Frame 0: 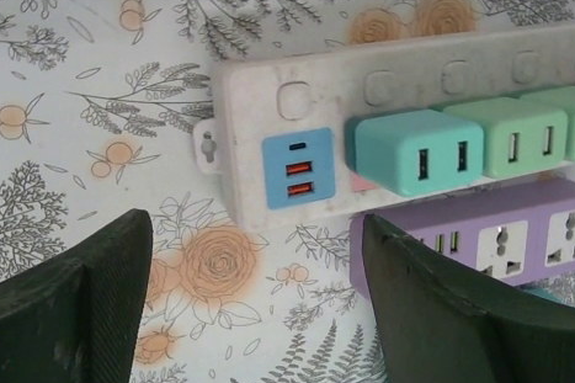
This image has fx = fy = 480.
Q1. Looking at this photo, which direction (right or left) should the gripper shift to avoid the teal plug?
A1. left

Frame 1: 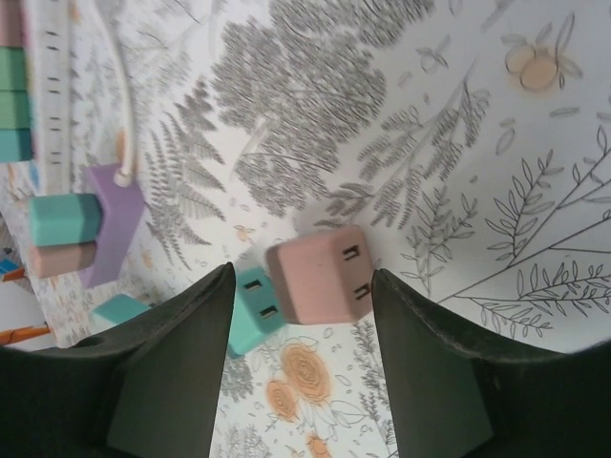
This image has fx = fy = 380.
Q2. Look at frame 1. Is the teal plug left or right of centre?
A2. left

